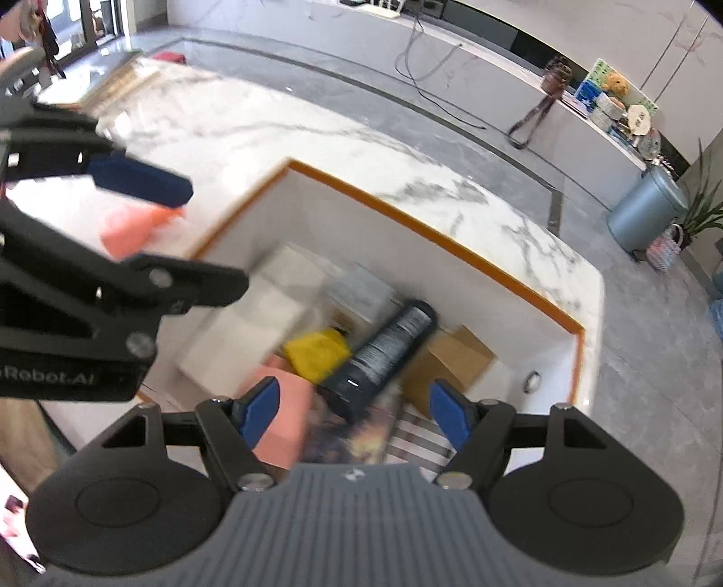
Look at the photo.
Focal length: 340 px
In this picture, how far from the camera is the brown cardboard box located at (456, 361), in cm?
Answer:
24.6 centimetres
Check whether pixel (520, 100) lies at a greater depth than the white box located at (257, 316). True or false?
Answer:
True
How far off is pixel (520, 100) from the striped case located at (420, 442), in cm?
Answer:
149.8 centimetres
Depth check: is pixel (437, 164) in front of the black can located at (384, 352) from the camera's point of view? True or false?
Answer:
False
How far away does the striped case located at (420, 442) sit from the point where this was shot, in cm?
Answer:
26.6 centimetres
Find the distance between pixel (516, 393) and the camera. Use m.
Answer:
0.287 metres
